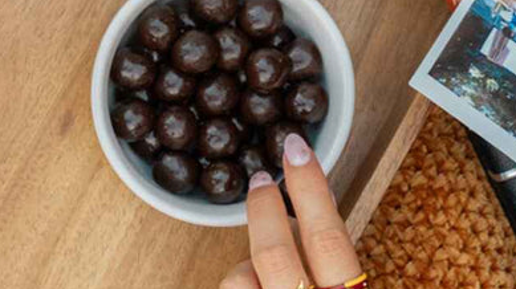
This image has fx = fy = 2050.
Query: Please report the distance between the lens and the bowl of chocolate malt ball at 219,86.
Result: 777 mm
